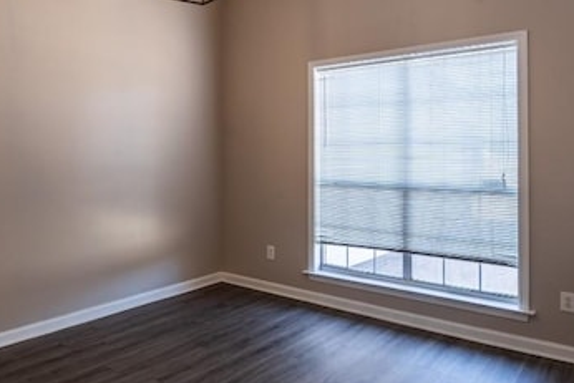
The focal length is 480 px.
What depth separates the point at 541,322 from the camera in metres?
3.53

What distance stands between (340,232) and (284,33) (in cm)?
190

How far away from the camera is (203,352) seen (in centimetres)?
329

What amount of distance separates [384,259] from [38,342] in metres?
2.76

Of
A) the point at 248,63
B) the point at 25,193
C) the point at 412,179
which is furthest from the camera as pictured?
the point at 248,63

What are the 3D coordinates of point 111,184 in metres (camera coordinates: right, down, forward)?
(-1.46, -0.06, 3.87)

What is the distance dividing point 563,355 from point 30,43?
4.14 meters

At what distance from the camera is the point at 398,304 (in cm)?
406

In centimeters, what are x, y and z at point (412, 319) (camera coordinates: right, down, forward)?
(93, 97, 399)

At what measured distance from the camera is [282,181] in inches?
182

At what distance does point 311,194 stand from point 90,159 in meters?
1.96

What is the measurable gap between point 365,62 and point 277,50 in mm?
897

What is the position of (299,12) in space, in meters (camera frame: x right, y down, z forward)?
(0.10, -1.65, 4.39)

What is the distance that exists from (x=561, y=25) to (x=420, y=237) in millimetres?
1729

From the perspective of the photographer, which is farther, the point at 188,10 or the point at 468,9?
the point at 188,10

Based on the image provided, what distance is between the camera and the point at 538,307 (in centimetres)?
352

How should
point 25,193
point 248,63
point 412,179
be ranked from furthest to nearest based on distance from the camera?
point 248,63 → point 412,179 → point 25,193

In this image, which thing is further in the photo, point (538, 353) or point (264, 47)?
point (264, 47)

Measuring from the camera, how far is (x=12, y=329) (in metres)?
3.25

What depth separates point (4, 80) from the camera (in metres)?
3.06

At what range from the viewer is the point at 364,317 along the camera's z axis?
4140mm

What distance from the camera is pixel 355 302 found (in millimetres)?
4264

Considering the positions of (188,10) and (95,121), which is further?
(188,10)
